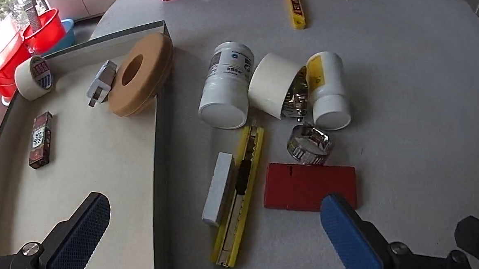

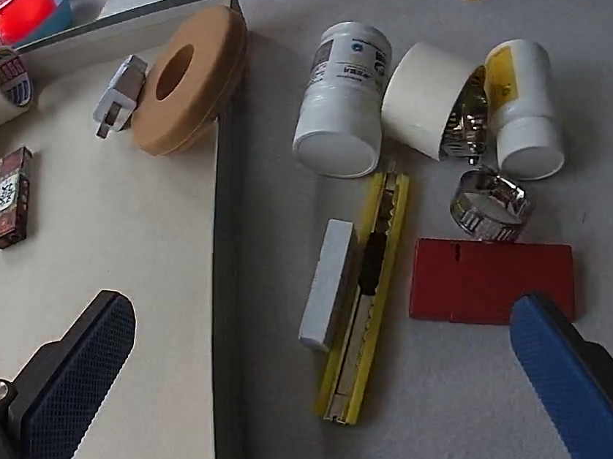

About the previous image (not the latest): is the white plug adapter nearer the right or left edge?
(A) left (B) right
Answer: A
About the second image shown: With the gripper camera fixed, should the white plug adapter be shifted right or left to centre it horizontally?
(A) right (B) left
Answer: A
